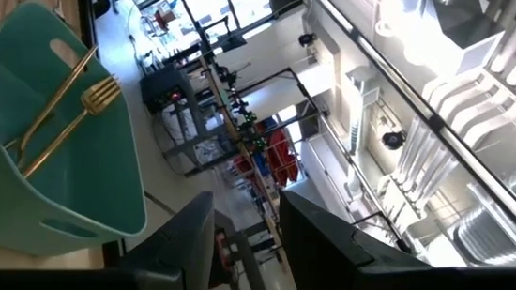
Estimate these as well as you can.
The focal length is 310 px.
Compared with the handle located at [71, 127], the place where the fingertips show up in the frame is lower.
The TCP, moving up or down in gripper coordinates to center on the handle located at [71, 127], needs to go 2.2 cm down.
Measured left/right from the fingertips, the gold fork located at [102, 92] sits 14.8 cm left.
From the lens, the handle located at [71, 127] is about 29.5 cm away.
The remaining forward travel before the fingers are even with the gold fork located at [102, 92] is 24.8 cm.
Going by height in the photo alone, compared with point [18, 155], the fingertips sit lower.
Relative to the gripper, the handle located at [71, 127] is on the left.
